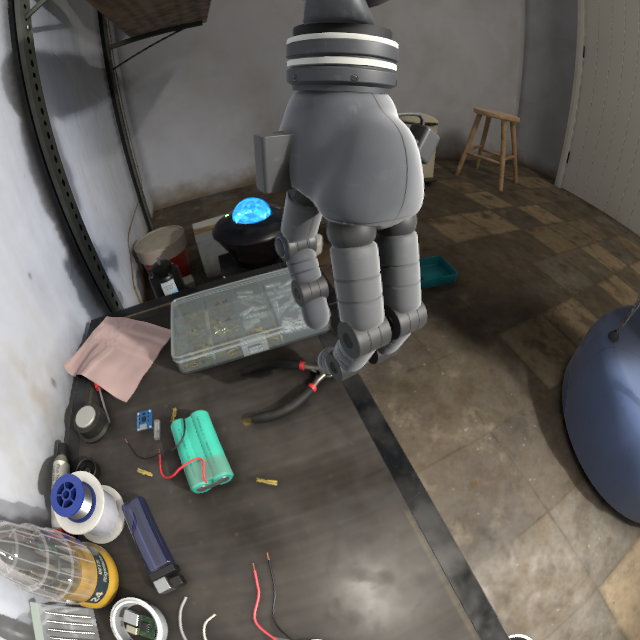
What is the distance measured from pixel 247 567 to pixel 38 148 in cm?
58.5

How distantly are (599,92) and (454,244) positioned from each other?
1709 mm

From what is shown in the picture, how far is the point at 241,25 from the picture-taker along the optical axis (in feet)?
3.500

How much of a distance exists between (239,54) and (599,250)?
6.573 ft

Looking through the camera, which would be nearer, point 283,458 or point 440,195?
point 283,458

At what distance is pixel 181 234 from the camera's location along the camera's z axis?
37.04 inches

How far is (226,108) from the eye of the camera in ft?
4.423

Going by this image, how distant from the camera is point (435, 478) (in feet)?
1.676

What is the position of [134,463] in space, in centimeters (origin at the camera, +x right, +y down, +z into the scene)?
(-16.5, 12.7, 23.1)

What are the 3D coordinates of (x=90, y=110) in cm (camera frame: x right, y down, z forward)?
(-69.2, -63.2, 63.9)

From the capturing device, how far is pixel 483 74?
1.586 m

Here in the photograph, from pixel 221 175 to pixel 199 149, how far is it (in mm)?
199

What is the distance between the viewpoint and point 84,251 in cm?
40.2

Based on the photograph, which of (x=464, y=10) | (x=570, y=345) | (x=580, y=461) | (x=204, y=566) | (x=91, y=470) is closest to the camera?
(x=204, y=566)

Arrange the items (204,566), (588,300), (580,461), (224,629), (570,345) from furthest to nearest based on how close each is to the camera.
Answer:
(588,300) → (570,345) → (580,461) → (204,566) → (224,629)

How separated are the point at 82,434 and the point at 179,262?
2.707 feet

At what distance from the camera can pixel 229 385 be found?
294mm

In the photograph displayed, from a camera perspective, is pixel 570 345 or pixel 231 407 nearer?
pixel 231 407

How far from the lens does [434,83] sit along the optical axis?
5.156ft

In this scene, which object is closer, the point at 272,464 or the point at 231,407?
the point at 272,464

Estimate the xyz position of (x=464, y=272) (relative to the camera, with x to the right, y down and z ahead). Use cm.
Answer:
(47.3, -15.5, 96.6)

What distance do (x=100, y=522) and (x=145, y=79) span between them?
69.00 inches

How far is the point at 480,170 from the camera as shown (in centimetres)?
185.2
